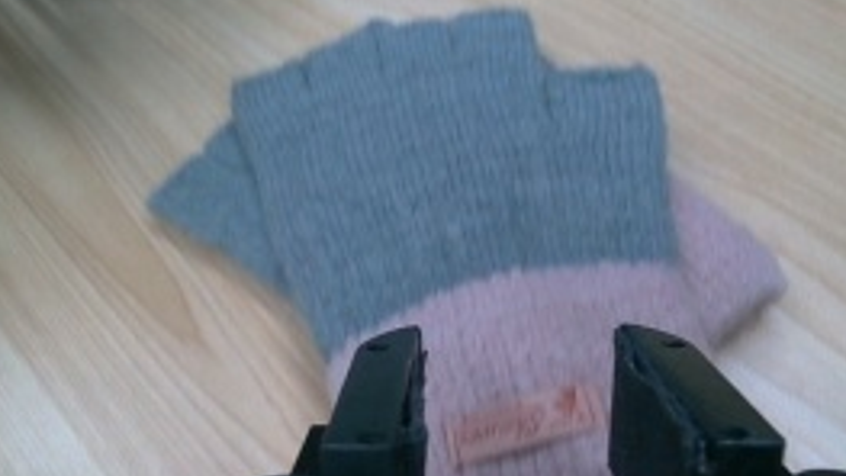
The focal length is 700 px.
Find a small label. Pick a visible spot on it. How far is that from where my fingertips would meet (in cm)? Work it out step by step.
Where the fingertips would meet: pixel (514, 374), depth ≈ 11.2 cm
Small label: pixel (548, 416), depth ≈ 13.7 cm
Forward = object depth − fingertip depth = 13.7 − 11.2 = 2.5 cm
Right of the fingertips ≈ 0.9 cm
Down from the fingertips ≈ 1.0 cm
Distance = √(forward² + right² + down²) = √(2.5² + 0.9² + 1.0²) = 2.8 cm
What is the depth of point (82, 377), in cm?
18.7
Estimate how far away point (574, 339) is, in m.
0.142
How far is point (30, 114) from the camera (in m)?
0.228
